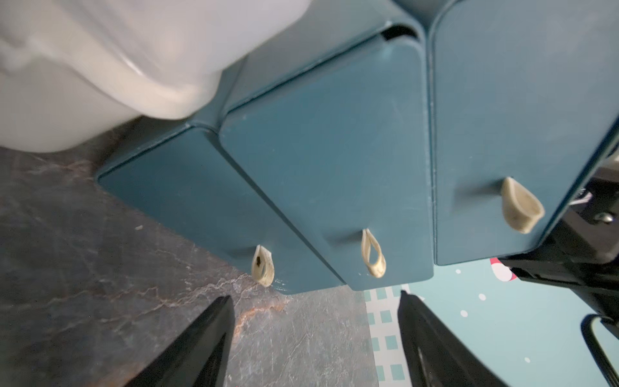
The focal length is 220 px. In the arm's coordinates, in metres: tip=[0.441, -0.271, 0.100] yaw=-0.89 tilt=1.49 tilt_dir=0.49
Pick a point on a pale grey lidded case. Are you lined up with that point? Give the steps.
Pale grey lidded case: pixel (101, 50)
Spot straight below the gripper: (170, 339)
Offset right in the image: about -0.104 m
Offset up in the image: about 0.018 m
Image right, in the arm's axes = (cos(yaw), sin(yaw)) = (cos(-0.89), sin(-0.89)) = (0.629, -0.777)
Image up, in the arm's axes = (-sin(yaw), cos(yaw)) = (0.777, 0.629)
Move = offset right * image right + offset up * image up = -0.104 * (0.629, -0.777) + 0.018 * (0.777, 0.629) = (-0.051, 0.092) m
Target = tip + move = (0.441, -0.271) + (-0.051, 0.092) = (0.390, -0.179) m
Length of the move = sqrt((-0.051)^2 + 0.092^2) = 0.105 m
Lined up (within 0.02 m)? 0.105 >= 0.02, so no
